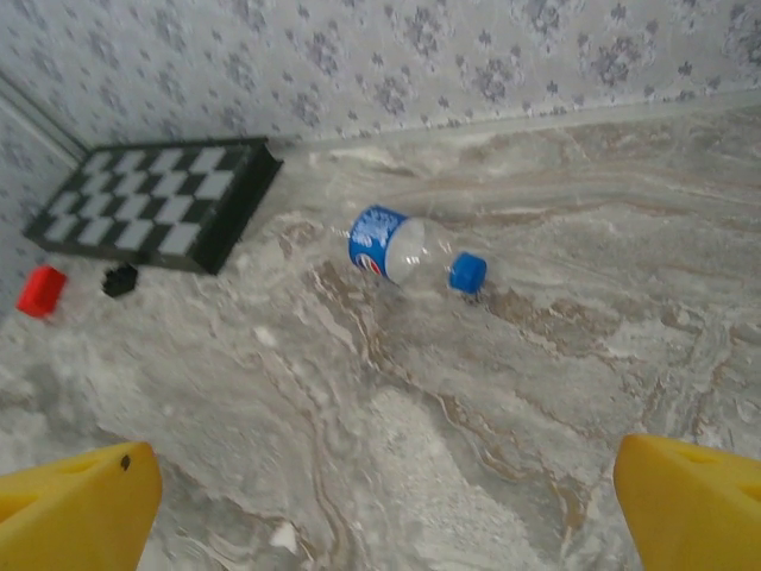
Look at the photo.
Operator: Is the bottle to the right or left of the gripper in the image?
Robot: Right
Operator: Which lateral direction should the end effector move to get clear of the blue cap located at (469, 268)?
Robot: Left
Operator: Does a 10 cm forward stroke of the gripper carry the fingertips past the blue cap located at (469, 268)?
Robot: No
